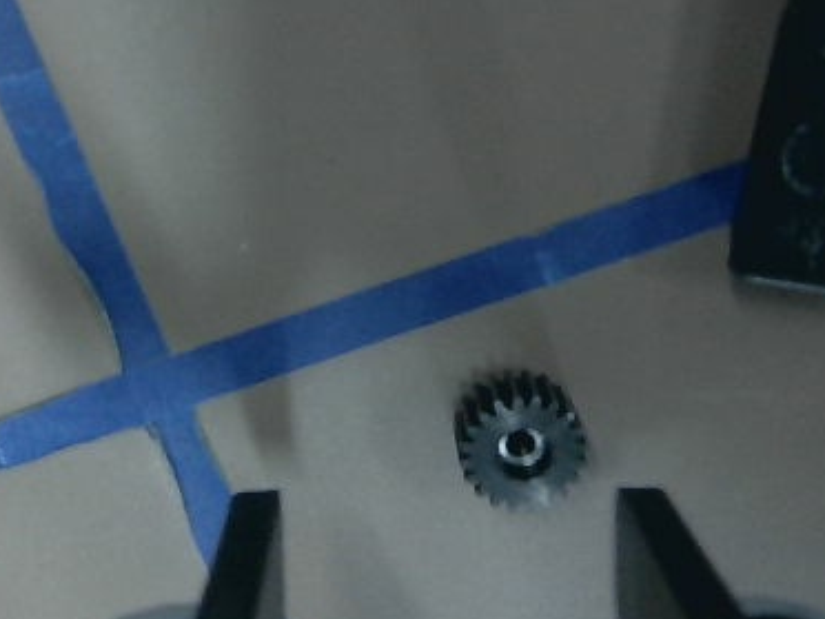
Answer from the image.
Would a move to the left bring the gripper in line with the bearing gear seen at 522,444?
(a) No
(b) Yes
-> a
Should the arm shift up or down, in the image from its camera, to be aimed at the bearing gear seen at 522,444?
(a) down
(b) up
-> b
depth from camera for the bearing gear seen at 522,444
(a) 0.10 m
(b) 0.17 m
-> b
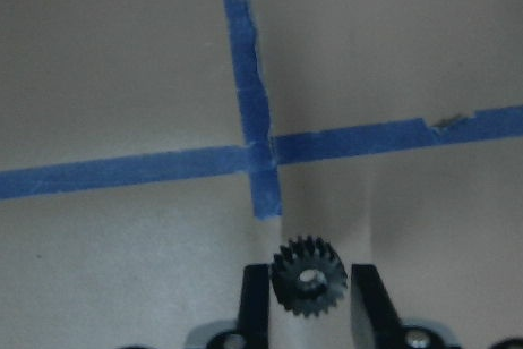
depth from camera for the bearing gear seen at 307,271
(a) 0.12 m
(b) 0.17 m
-> b
